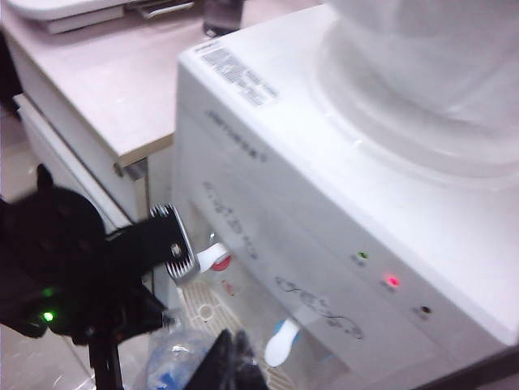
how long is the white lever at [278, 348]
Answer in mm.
Maybe 45 mm.
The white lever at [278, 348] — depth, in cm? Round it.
Roughly 33 cm from the viewpoint.
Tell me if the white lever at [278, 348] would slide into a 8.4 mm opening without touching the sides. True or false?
False
